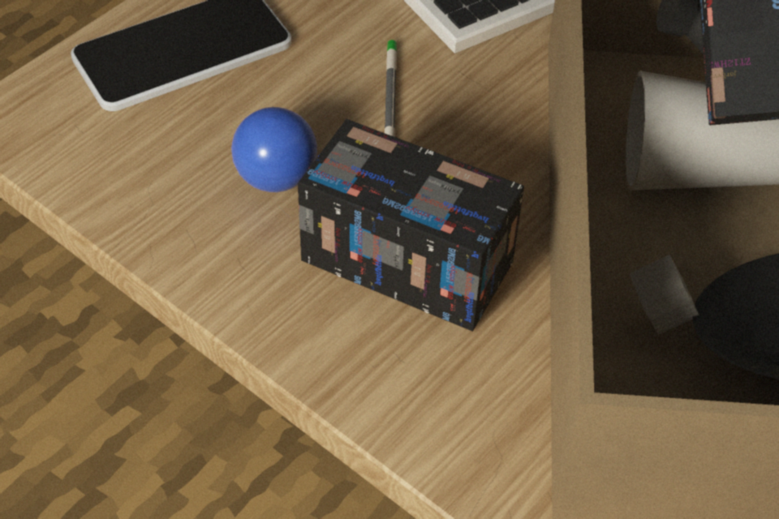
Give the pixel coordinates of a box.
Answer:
(409, 223)

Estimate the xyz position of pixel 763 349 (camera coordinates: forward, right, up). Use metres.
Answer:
(0.788, 0.220, -0.053)

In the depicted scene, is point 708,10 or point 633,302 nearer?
point 708,10

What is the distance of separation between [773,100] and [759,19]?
48mm

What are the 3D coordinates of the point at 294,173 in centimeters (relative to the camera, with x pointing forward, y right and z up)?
(87.6, -6.2, 5.6)

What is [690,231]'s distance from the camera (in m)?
0.890

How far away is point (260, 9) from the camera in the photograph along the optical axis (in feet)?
3.329

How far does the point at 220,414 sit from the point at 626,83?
0.989 metres

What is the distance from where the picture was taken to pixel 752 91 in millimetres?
784

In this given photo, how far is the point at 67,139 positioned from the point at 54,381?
3.193 feet

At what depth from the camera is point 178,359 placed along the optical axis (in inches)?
73.76

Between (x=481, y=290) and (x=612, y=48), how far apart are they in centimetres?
27.6

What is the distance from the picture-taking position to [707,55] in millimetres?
817

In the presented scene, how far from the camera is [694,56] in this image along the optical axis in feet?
3.275

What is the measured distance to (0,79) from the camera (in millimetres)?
2223

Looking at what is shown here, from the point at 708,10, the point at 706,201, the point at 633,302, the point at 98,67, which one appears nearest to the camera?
the point at 708,10

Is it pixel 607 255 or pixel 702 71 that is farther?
pixel 702 71

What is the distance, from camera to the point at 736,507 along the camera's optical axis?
73.0 centimetres

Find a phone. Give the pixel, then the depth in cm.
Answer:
(178, 50), 98.4 cm
